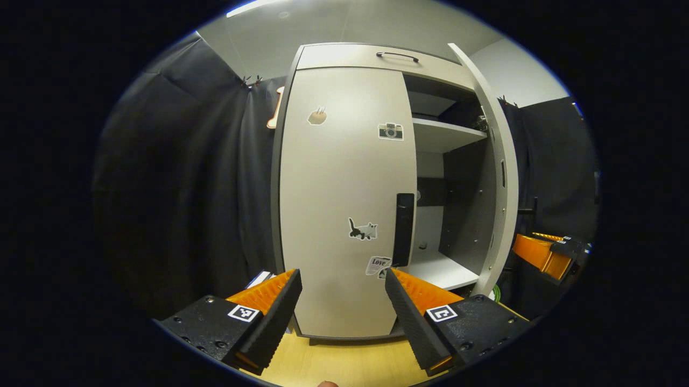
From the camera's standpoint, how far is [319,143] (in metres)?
0.30

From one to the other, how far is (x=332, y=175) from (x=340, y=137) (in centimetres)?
8.0

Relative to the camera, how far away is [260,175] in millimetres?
721

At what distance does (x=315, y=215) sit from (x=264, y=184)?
0.53 m

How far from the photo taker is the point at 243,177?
0.72 meters

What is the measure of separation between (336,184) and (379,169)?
83 mm

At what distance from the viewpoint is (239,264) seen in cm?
68.8

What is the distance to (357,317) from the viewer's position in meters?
0.32

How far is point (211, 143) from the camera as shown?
511 mm

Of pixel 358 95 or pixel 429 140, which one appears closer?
pixel 358 95

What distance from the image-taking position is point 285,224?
0.31m

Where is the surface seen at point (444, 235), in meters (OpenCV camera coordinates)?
(0.375, 0.167, 0.556)

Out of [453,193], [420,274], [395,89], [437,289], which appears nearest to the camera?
[437,289]

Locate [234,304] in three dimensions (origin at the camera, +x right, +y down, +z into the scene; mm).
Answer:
(-64, 71, 65)

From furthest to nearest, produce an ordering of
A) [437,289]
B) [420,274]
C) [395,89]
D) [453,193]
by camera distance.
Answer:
[453,193]
[420,274]
[395,89]
[437,289]

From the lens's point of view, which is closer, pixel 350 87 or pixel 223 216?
pixel 350 87

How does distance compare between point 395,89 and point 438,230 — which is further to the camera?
point 438,230

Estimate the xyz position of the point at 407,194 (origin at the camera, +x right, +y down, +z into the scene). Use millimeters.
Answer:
(101, -2, 264)

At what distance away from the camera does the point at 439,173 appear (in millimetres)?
570

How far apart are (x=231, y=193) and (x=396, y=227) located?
744 millimetres

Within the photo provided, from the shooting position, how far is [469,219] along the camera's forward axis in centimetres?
42.2

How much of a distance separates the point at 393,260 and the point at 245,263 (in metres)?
0.81

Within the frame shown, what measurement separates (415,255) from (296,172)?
20.77 inches
